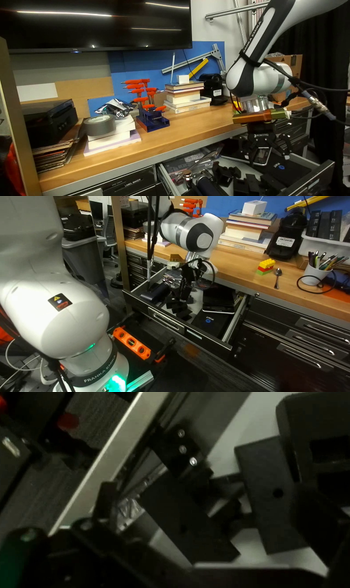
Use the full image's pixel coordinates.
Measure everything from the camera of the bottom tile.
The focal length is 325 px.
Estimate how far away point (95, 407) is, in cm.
114.9
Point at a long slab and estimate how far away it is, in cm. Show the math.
Position in the image: (189, 519)
Edge pixels: (170, 539), (204, 511)
Span in pixels = √((204 − 170)² + (539 − 511)²) = 44 px
True span ≈ 3.1 cm
Depth = focal length × true span ÷ span in pixels = 325 × 3.1 ÷ 44 = 22.9 cm
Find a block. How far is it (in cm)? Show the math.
Position in the image: (268, 508)
Edge pixels: (256, 440), (287, 551)
Span in pixels = √((287 − 256)² + (551 − 440)²) = 115 px
True span ≈ 7.6 cm
Depth = focal length × true span ÷ span in pixels = 325 × 7.6 ÷ 115 = 21.5 cm
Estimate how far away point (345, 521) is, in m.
0.116
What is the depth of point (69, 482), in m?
1.172
